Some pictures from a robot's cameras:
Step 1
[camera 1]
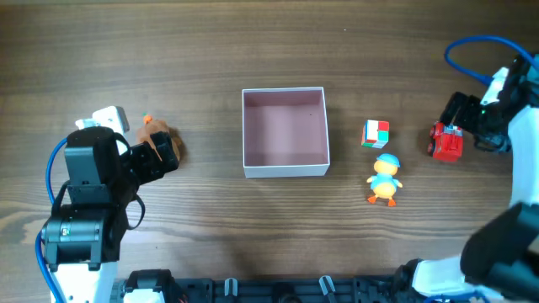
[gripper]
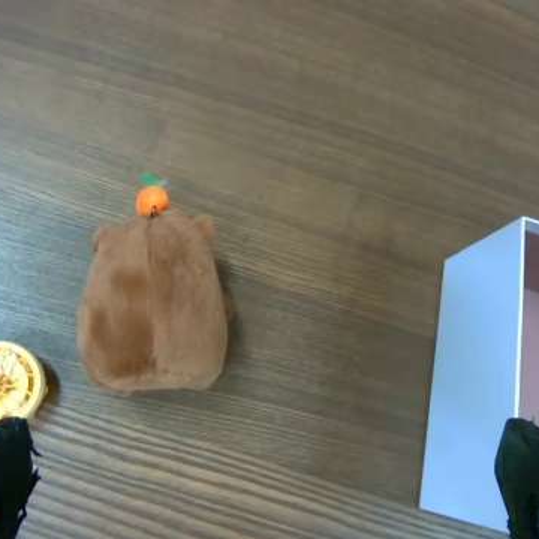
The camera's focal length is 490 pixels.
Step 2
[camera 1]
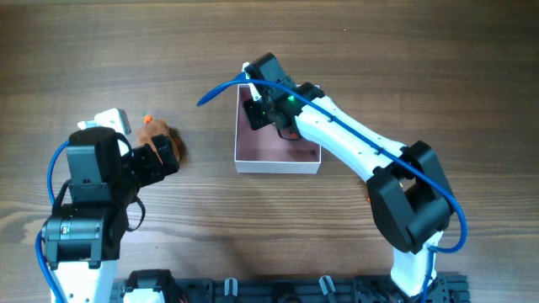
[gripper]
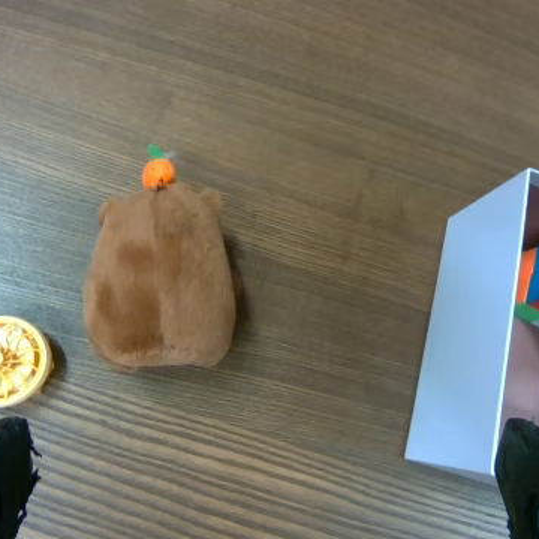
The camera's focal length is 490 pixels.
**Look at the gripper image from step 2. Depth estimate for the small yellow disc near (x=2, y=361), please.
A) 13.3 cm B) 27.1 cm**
B) 27.1 cm

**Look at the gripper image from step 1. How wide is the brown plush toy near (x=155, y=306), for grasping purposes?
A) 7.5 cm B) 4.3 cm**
A) 7.5 cm

